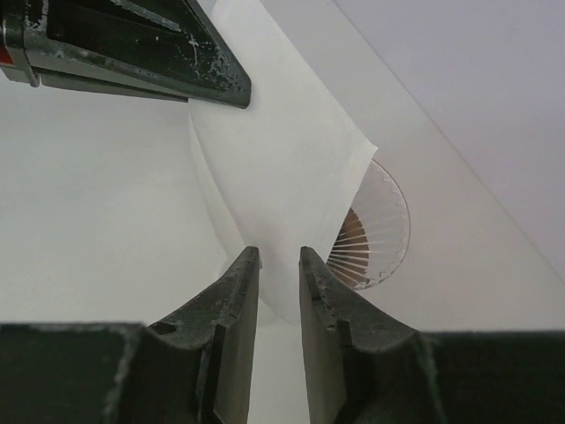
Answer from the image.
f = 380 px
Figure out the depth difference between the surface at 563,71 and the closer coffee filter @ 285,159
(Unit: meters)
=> 0.332
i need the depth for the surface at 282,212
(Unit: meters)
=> 0.172
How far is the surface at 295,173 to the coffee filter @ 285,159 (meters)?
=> 0.007
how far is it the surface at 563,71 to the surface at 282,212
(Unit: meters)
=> 0.529
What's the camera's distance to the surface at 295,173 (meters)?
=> 0.167
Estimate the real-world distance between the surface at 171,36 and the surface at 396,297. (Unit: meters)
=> 0.417
